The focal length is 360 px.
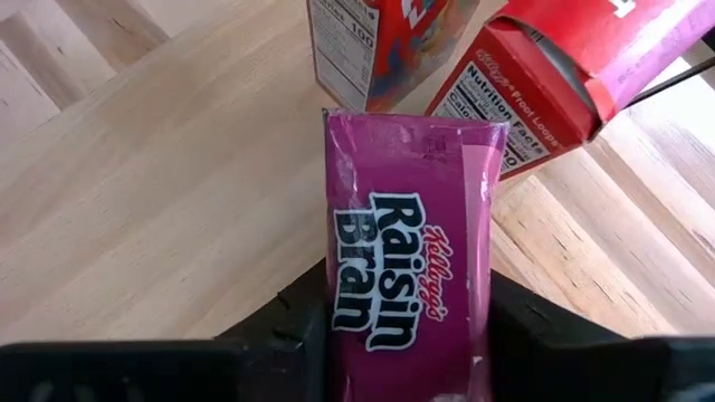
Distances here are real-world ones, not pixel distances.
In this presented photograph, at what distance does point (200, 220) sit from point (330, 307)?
0.491 feet

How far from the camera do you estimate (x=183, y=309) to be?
192mm

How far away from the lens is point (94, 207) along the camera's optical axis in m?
0.192

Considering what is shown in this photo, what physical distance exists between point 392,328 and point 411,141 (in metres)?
0.038

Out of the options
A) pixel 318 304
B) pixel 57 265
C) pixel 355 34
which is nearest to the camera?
pixel 318 304

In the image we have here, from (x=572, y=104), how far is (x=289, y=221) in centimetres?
15.1

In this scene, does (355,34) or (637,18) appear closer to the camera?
(637,18)

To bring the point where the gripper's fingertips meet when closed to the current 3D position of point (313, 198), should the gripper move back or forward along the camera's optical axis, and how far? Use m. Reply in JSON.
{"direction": "forward", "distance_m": 0.096}

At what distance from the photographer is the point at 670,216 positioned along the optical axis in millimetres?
266

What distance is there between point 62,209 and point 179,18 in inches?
6.05

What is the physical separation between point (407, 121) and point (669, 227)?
288mm

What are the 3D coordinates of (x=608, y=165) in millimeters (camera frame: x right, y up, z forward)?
(181, 28, 267)

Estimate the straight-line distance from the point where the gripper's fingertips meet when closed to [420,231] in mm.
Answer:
38

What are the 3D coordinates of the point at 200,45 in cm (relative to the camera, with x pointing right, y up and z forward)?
(-9.8, 9.4, 21.5)

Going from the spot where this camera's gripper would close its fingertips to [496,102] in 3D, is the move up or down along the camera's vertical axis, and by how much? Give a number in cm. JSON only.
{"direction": "up", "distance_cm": 4.8}

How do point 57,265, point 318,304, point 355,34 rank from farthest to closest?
point 57,265, point 355,34, point 318,304

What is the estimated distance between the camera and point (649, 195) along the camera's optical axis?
0.266m

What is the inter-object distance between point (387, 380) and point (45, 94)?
0.300 m

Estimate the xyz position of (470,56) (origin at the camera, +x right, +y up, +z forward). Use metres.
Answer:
(0.030, 0.041, 0.101)

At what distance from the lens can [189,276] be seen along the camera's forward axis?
194mm

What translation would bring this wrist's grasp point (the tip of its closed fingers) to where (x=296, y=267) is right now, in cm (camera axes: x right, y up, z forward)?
(-4.8, -1.7, 9.0)

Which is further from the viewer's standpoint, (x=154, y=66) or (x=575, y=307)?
(x=575, y=307)

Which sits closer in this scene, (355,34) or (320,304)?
(320,304)

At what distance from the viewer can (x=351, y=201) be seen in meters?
0.074

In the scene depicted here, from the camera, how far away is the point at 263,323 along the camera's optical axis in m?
0.062

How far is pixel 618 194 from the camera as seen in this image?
265 millimetres

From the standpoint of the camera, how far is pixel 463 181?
0.075 metres
